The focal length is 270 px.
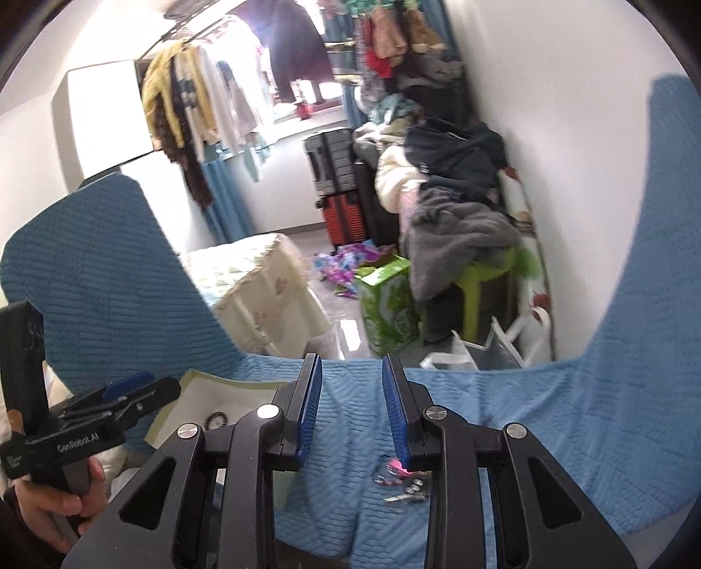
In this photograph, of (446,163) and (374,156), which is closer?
(446,163)

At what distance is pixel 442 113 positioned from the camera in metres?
1.078

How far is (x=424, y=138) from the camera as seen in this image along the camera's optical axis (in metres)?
0.860

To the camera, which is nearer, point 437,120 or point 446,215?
point 446,215

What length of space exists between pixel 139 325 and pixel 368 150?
137.0 centimetres

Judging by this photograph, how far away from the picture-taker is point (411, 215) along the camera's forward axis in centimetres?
78.1

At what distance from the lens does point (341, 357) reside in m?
1.107

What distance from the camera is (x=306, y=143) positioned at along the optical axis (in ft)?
4.591

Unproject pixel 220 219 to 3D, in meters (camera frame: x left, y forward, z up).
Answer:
(1.227, 2.325, 0.702)

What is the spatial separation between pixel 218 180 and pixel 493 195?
7.400 ft

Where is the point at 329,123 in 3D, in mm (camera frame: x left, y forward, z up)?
(138, 1752, 1280)

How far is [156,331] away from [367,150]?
1.354m

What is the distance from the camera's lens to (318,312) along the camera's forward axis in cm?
101.6

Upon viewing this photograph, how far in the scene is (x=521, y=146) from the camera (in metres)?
0.667

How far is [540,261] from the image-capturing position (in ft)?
2.163

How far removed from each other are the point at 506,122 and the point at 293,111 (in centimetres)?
162.4
